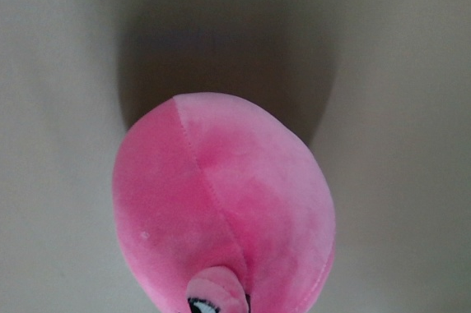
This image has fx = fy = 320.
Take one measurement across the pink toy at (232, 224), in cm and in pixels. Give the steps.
Physical size: about 11.8 cm
Opposite edges: (136, 277), (323, 176)
Size in pixels = sqrt((323 - 136)^2 + (277 - 176)^2) = 213 px
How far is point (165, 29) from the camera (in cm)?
19.5
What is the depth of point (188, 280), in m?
0.153
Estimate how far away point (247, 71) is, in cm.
22.4
